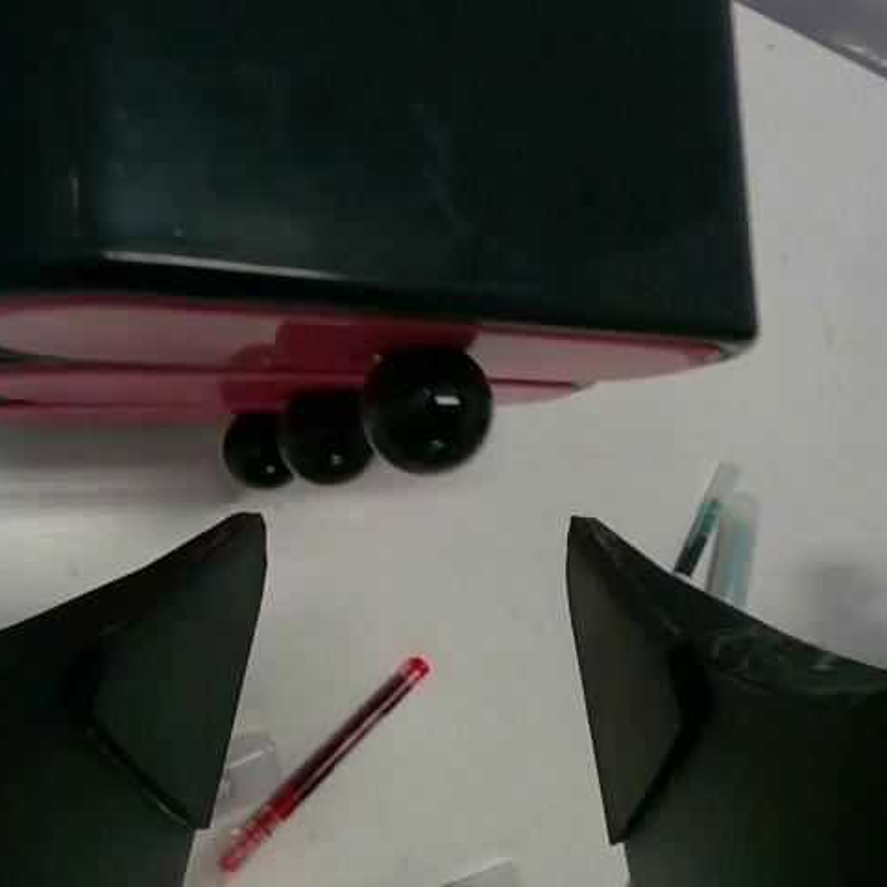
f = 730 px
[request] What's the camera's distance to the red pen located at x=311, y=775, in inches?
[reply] Roughly 11.7in from the viewpoint.
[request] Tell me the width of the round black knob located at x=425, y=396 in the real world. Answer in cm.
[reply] About 2.8cm.
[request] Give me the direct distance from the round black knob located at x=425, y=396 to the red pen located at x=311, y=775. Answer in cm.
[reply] It's about 20.9cm.
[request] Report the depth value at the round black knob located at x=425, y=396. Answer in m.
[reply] 0.156m, roughly.
